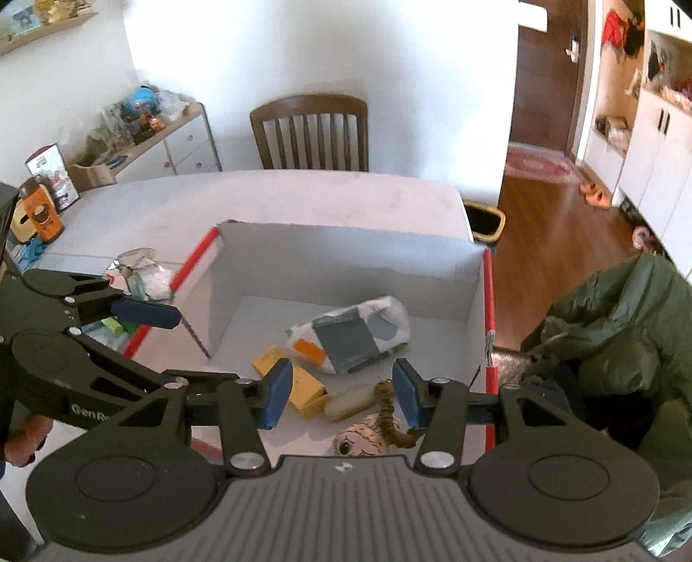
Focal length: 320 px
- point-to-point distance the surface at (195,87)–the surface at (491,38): 121.0 cm
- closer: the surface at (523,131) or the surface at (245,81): the surface at (245,81)
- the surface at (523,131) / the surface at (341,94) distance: 211.6 cm
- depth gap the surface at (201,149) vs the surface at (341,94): 23.5 cm
